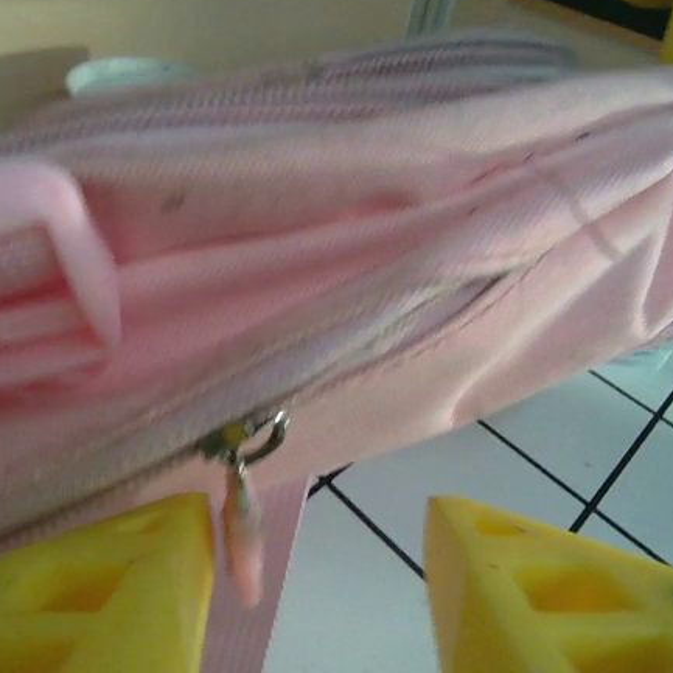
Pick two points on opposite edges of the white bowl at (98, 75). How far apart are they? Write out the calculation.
True size ≈ 10.3 cm
Edge pixels: (65, 80), (181, 65)
Size in the image = √((181 - 65)² + (80 - 65)²) = 117 px
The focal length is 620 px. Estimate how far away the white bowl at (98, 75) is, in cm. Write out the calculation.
Depth = focal length · true size / size in the image = 620 · 10.3 / 117 = 54.6 cm
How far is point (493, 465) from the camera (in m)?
0.33
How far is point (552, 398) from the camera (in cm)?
37.6
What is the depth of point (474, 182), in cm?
10.1
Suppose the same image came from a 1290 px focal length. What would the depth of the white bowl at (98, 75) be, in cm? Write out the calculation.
Depth = focal length · true size / size in the image = 1290 · 10.3 / 117 = 113.6 cm
